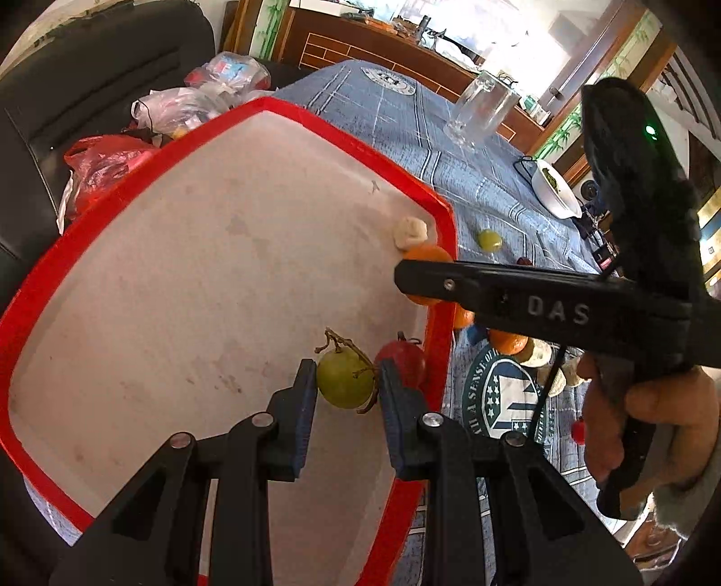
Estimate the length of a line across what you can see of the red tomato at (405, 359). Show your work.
Real span ≈ 2.7 cm
Endpoints: (385, 344), (425, 374)
Span in pixels = √((425 - 385)² + (374 - 344)²) = 50 px
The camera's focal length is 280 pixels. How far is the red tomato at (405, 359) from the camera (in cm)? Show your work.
Distance = focal length · real span / span in pixels = 280 · 2.7 / 50 = 15.1 cm
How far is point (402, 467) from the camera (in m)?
0.066
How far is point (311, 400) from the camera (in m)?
0.100
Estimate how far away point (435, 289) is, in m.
0.128
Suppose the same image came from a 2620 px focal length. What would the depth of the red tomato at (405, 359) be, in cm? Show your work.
Distance = focal length · real span / span in pixels = 2620 · 2.7 / 50 = 141.5 cm
